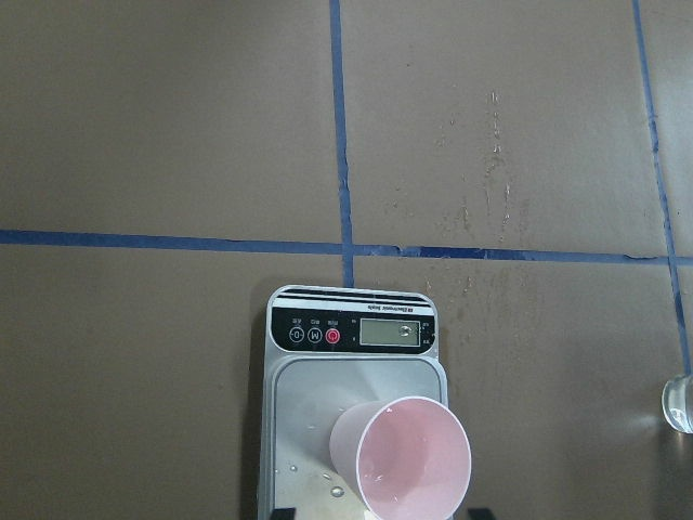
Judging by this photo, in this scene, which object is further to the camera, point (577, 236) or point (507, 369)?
point (577, 236)

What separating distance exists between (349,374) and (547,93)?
384mm

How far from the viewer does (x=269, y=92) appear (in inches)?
17.35

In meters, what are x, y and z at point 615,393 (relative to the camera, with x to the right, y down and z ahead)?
(0.273, 0.133, 0.511)

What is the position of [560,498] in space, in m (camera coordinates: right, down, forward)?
(0.199, 0.220, 0.469)

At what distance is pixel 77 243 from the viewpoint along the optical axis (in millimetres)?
369

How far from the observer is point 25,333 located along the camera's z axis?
0.349 meters

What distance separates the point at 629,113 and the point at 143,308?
56.8 centimetres

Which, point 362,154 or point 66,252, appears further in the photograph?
point 362,154

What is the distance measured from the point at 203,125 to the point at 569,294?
1.268 feet

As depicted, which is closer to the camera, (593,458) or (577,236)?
(593,458)

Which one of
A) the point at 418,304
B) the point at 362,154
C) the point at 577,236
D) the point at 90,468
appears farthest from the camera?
the point at 577,236

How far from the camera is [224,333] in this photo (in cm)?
39.4

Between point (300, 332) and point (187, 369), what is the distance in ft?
0.291

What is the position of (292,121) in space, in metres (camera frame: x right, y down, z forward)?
(-0.048, -0.124, 0.443)

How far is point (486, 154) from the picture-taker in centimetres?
50.8

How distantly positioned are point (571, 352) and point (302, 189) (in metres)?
0.310

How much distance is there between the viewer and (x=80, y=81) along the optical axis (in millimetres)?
390

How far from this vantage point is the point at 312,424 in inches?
14.53

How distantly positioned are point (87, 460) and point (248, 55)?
1.129 ft

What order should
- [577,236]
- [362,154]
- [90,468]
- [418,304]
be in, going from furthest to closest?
[577,236] → [362,154] → [418,304] → [90,468]

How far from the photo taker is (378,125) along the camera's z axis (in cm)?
47.2

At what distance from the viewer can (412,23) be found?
50.5cm
